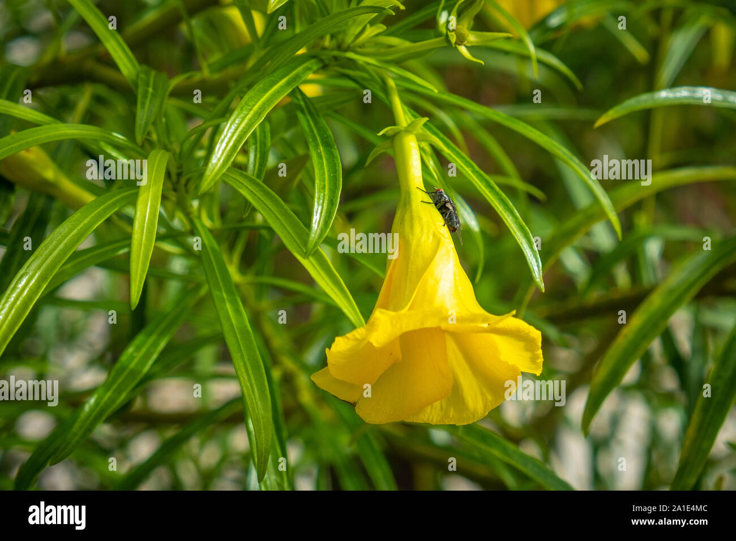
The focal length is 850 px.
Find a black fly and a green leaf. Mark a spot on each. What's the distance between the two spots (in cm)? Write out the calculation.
Black fly: at (444, 209), depth: about 19.0 cm
Green leaf: at (240, 347), depth: about 19.0 cm
Gap in the image plane: about 5.5 cm
Depth gap = 19.0 - 19.0 = 0.0 cm
Straight-line distance = sqrt(gap in the image plane^2 + depth gap^2) = sqrt(5.5^2 + 0.0^2) = 5.5 cm
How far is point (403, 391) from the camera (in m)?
0.177
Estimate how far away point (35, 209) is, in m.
0.236
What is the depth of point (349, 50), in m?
0.198
